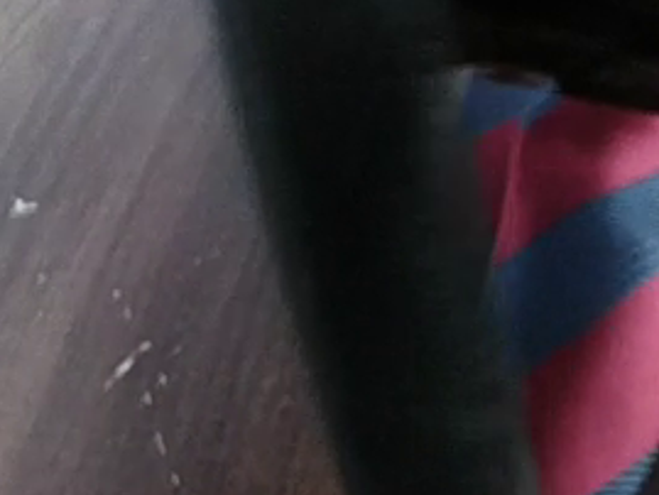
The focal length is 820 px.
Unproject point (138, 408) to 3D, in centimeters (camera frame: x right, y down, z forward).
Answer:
(-3.4, 2.7, 13.9)

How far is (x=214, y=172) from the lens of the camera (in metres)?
0.172

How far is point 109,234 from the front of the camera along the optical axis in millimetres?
167

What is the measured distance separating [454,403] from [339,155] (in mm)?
12

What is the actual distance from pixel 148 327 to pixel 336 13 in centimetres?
12.5

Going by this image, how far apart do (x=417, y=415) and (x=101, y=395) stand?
11.6cm

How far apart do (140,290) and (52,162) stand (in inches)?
1.96

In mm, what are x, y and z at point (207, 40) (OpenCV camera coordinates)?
(-32, -53, 205)

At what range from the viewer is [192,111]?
18.7 centimetres

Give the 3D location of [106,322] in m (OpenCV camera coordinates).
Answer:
(-0.042, 0.013, 0.153)

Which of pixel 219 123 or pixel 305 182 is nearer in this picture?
pixel 305 182

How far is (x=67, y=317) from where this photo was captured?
0.155 meters

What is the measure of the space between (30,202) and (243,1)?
160mm

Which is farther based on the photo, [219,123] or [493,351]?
[219,123]

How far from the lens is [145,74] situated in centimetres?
20.0

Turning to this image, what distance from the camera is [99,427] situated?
0.453ft

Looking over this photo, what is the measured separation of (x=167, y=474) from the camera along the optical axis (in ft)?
0.426

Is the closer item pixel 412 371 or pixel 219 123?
pixel 412 371

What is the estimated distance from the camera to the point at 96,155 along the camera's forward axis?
18.4cm

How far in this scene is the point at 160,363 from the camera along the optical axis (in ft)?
0.472
